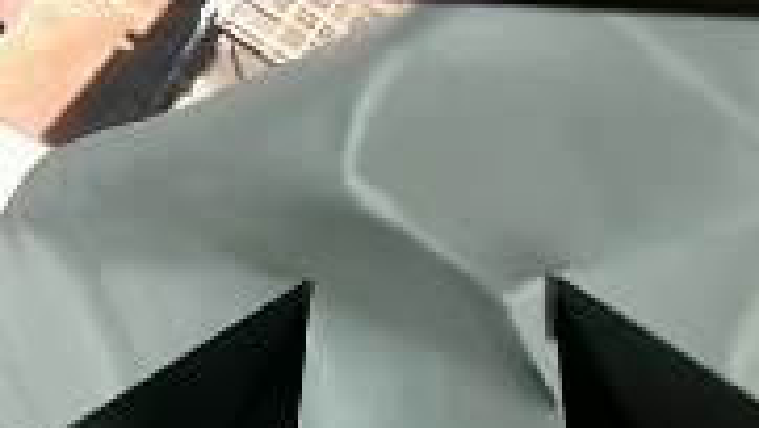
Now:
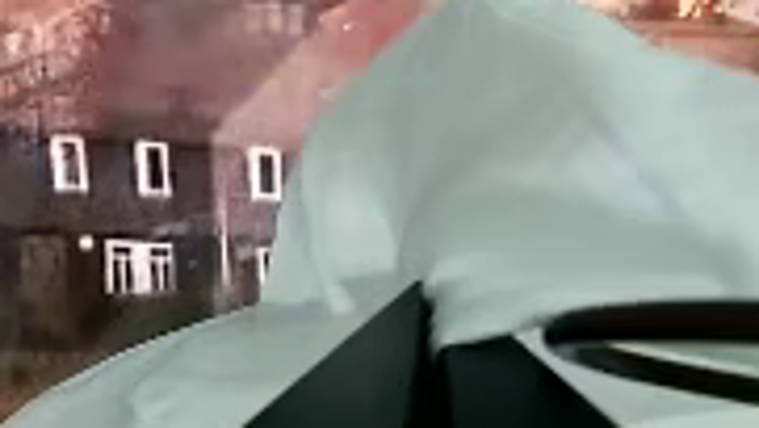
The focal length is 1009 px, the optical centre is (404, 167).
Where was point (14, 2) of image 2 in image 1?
out of view
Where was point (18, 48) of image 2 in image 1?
out of view
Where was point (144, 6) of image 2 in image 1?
out of view
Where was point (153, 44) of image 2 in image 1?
out of view
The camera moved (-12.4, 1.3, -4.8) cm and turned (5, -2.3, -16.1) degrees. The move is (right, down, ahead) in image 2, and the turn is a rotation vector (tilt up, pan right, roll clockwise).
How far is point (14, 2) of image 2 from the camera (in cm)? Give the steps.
In image 1: out of view, so can't triangulate
Depth: about 28.9 cm
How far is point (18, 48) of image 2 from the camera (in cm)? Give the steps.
In image 1: out of view, so can't triangulate
Depth: about 29.0 cm
